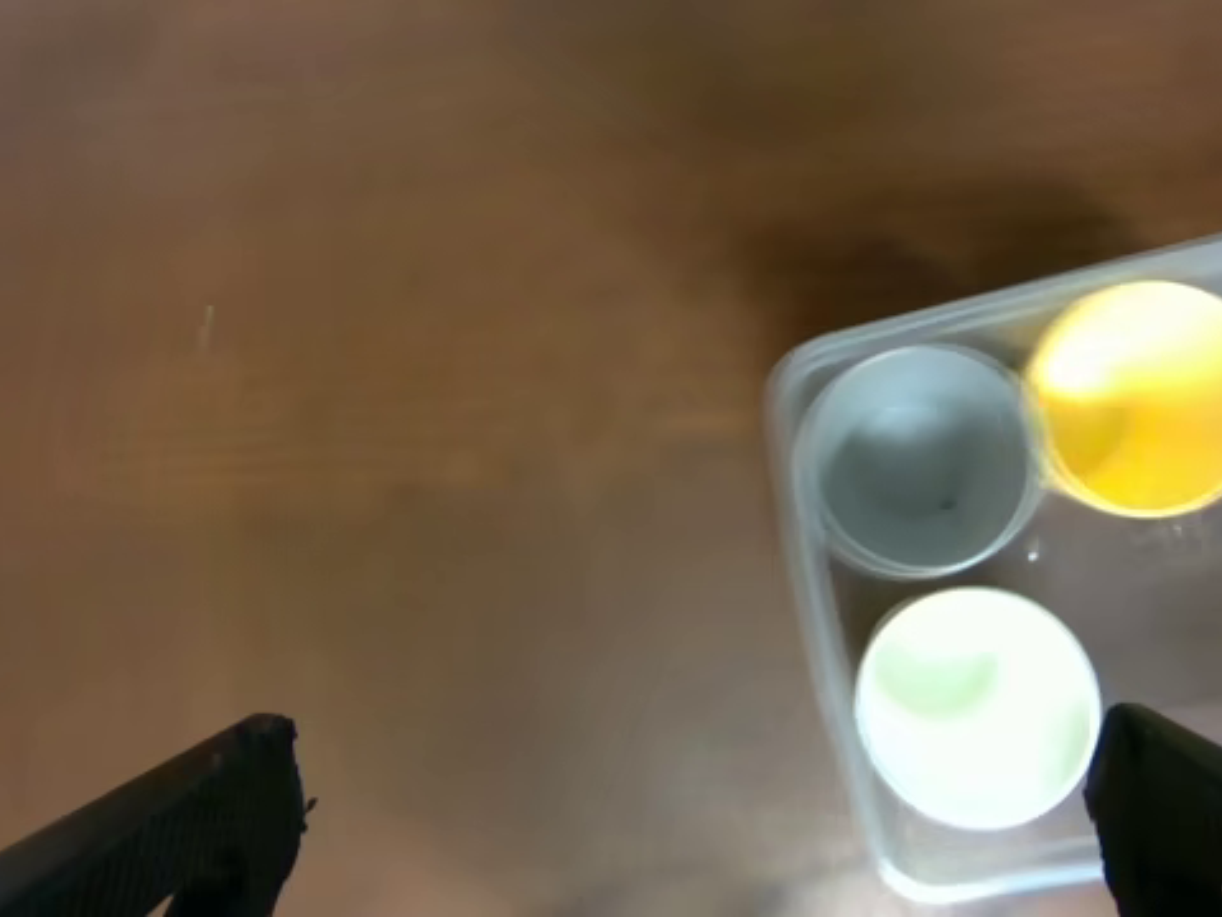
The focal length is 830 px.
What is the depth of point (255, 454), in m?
0.400
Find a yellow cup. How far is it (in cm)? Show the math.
Position in the image: (1157, 385)
Edges: (1131, 282), (1183, 511)
Size in pixels = √((1183 − 1131)² + (511 − 282)²) = 235 px
Real size ≈ 7.7 cm
Distance from the camera = focal length × real size ÷ size in pixels = 830 × 7.7 ÷ 235 = 27.2 cm
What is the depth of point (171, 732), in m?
0.397
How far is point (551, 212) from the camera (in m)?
0.389
